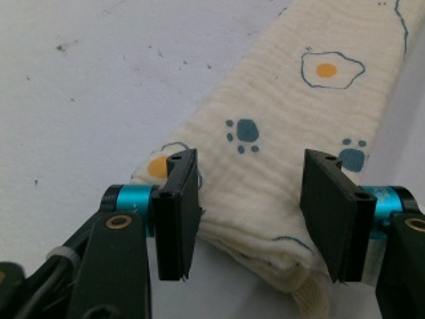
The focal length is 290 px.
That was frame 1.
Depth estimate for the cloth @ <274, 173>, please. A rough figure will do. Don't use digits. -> Ten centimetres
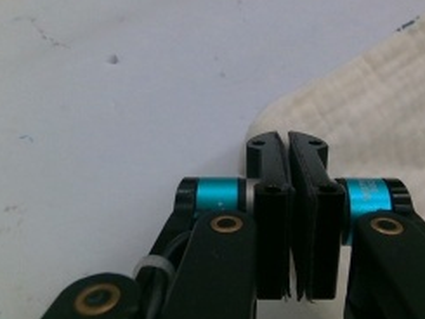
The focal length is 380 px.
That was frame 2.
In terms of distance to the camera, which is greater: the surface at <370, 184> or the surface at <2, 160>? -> The surface at <2, 160>
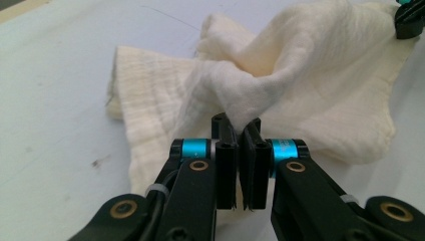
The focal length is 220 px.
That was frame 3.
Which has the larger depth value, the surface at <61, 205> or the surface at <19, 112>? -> The surface at <19, 112>
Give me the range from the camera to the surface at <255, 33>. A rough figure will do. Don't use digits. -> Twenty-three centimetres
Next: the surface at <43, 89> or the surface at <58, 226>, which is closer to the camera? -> The surface at <58, 226>
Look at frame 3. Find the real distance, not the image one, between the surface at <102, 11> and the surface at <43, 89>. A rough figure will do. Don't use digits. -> Thirteen centimetres
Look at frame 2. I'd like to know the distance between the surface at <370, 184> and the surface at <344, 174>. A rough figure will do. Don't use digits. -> Eight centimetres
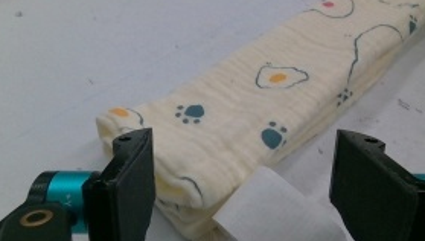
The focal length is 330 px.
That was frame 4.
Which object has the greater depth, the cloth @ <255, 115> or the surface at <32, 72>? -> The surface at <32, 72>
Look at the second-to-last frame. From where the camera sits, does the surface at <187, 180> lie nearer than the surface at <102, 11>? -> Yes
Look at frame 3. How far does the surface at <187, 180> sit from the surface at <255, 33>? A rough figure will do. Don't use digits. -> Twenty-one centimetres
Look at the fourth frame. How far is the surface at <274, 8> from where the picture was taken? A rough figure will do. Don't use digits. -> Twenty-nine centimetres
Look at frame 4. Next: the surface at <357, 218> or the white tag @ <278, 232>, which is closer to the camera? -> The surface at <357, 218>
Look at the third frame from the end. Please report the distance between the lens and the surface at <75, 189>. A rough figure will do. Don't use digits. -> Sixteen centimetres
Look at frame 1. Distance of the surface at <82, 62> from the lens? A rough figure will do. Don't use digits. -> Seventeen centimetres
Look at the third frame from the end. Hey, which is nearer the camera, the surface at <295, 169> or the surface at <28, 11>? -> The surface at <295, 169>
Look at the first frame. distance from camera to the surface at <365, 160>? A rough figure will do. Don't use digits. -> Eleven centimetres
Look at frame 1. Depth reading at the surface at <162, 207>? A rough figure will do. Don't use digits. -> Seven centimetres
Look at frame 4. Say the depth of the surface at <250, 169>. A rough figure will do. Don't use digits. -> Fourteen centimetres
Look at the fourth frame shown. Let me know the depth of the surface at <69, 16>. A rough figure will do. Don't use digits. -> Twenty-six centimetres
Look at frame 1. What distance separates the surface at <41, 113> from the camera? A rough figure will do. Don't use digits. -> Fifteen centimetres
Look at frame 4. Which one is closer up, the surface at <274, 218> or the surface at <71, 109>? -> The surface at <274, 218>
